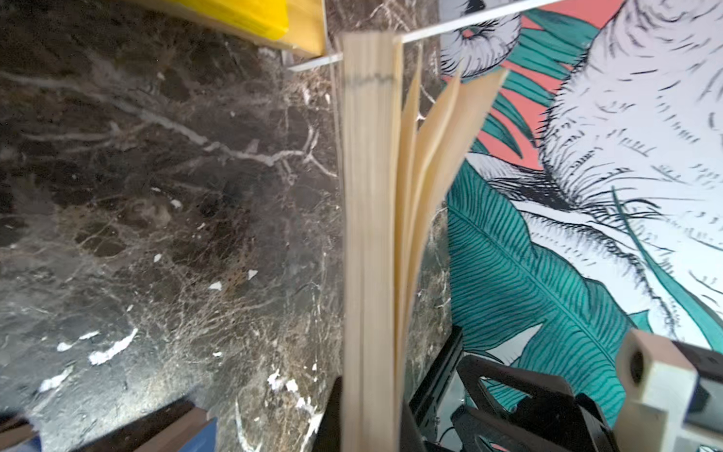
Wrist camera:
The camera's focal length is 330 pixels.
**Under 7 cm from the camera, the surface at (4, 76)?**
no

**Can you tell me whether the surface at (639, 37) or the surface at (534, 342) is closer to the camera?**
the surface at (639, 37)

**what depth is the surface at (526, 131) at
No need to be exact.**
60 cm

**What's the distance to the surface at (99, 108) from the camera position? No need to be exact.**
15 cm

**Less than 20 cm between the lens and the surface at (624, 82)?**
no

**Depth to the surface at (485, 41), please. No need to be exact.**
61 cm

